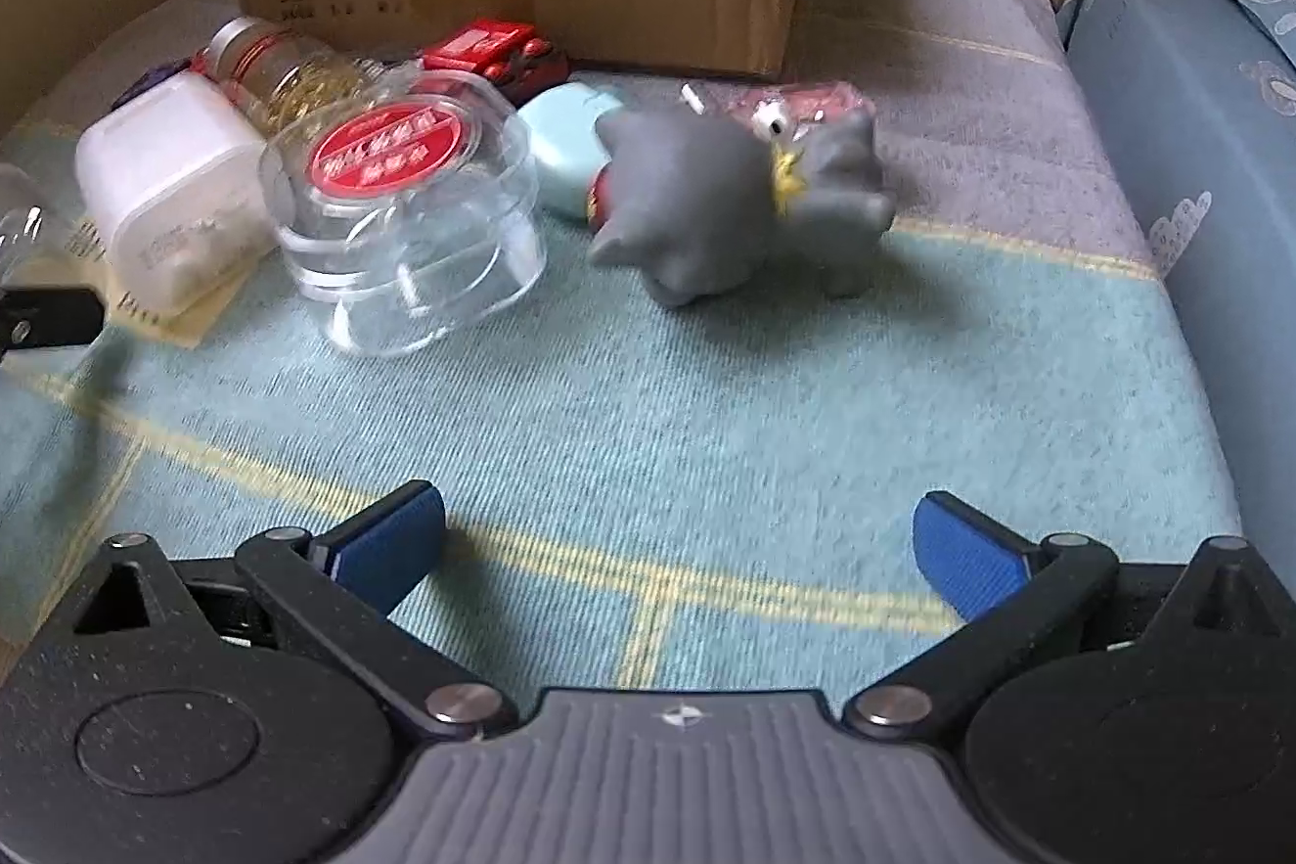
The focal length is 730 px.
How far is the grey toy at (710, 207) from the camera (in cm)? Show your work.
Physical size ≈ 7.2 cm
Endpoints: (596, 204), (894, 212)
Apparent size = √((894 − 596)² + (212 − 204)²) = 298 px
Distance = focal length × physical size ÷ apparent size = 730 × 7.2 ÷ 298 = 17.6 cm
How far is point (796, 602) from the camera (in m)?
0.14
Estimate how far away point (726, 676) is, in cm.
12.9
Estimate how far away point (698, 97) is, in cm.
26.4
